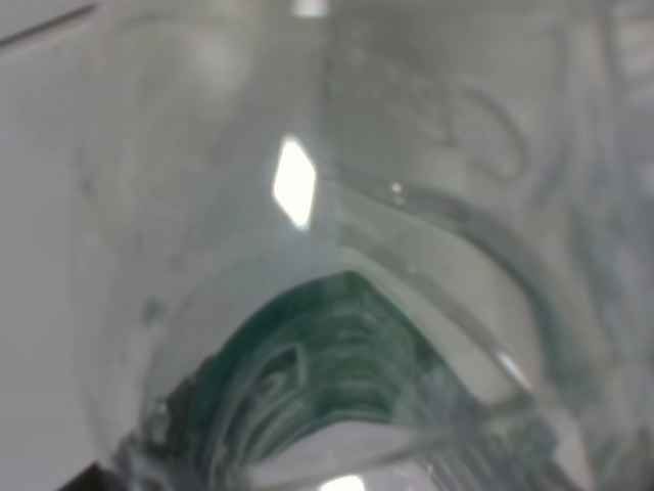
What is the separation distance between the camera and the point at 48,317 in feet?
0.967

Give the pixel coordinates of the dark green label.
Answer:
(337, 348)

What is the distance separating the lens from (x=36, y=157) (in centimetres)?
30.4

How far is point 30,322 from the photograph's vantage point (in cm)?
29.4

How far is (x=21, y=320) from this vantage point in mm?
294

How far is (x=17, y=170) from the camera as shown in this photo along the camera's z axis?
0.302 meters

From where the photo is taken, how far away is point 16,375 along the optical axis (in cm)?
29.1
